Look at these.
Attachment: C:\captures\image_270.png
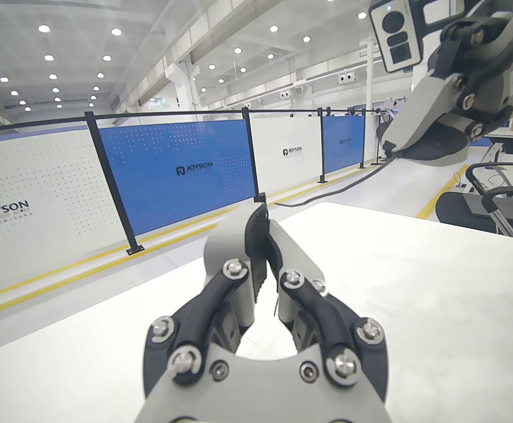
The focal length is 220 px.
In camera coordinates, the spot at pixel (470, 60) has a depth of eleven centimetres.
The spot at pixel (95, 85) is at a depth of five hundred fifty-five centimetres.
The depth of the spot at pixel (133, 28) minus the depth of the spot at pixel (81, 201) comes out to two hundred thirty centimetres.
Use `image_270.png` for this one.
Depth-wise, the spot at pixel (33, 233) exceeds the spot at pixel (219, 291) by one hundred forty-five centimetres.
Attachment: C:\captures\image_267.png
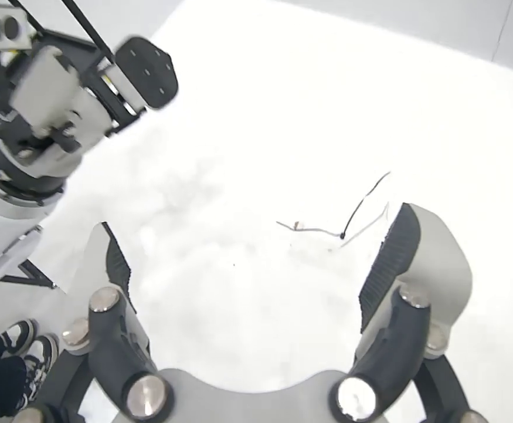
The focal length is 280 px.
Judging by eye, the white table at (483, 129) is thirty-six centimetres from the camera.
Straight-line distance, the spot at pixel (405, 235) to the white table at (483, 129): thirty-nine centimetres.
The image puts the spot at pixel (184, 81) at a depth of forty-eight centimetres.
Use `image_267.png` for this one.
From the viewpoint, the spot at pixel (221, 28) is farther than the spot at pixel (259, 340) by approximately nineteen centimetres.
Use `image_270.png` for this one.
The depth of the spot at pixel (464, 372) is twenty centimetres.
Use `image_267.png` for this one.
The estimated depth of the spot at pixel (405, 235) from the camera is nine centimetres.
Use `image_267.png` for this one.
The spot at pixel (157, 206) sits forty-one centimetres from the camera.
